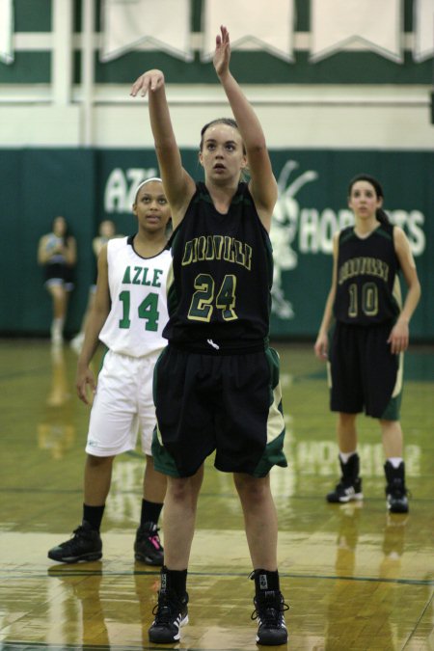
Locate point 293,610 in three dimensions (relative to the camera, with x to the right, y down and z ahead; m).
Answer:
(0.31, 1.17, 8.33)

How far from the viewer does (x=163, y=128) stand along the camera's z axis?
7423 millimetres

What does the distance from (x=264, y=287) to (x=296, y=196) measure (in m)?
25.0

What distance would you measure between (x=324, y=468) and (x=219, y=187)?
6.62 meters

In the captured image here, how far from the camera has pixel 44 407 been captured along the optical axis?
19.3 meters

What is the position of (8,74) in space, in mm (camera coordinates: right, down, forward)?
(-3482, -4182, 33884)

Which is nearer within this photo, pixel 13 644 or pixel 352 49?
pixel 13 644

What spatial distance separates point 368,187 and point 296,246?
20.5 meters

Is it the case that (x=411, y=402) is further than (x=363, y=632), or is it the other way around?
(x=411, y=402)

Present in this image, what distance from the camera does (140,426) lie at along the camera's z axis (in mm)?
10153

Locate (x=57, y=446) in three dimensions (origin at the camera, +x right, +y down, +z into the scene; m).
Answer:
(-1.22, 0.92, 15.54)

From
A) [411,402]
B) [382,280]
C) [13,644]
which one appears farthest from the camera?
[411,402]

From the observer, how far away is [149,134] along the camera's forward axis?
3340 centimetres

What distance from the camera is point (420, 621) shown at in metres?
8.05

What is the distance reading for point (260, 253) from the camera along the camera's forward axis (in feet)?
25.2

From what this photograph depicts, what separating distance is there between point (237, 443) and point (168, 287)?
0.68m

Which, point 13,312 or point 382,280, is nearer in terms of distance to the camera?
point 382,280

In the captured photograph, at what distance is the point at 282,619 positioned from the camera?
25.3 ft

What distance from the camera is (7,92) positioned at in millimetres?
33991

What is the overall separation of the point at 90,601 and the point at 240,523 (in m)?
2.68

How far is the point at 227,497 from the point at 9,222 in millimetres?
21836

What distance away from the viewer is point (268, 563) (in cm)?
769

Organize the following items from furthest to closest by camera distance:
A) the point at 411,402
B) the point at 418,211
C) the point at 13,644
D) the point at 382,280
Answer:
the point at 418,211
the point at 411,402
the point at 382,280
the point at 13,644
